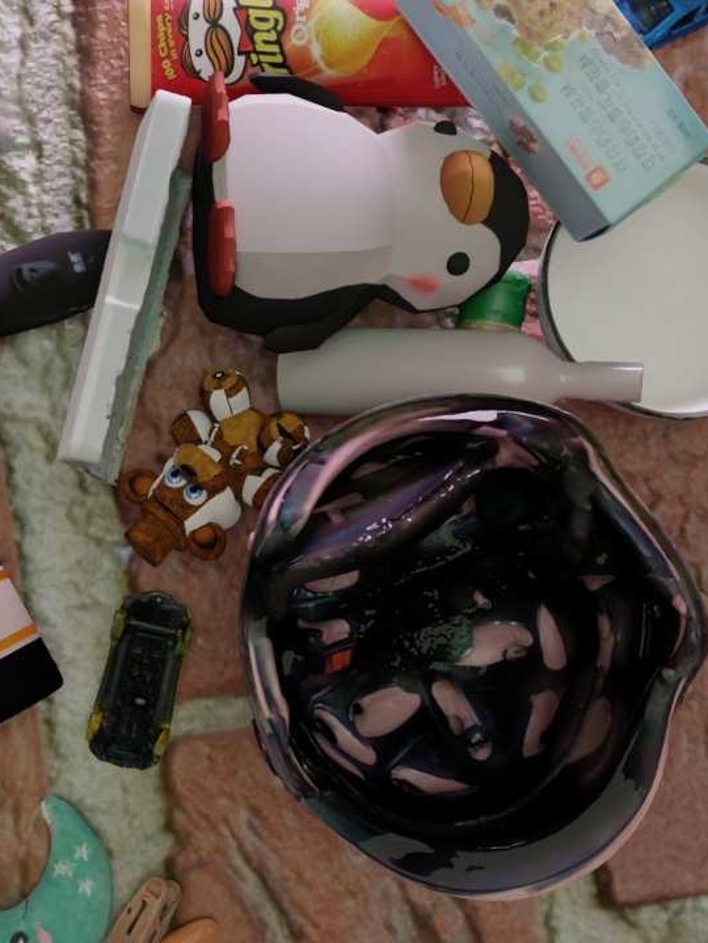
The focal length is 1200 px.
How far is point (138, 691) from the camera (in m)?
0.69
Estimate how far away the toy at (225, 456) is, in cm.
69.5
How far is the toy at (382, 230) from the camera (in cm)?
67.9
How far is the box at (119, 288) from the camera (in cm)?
66.4
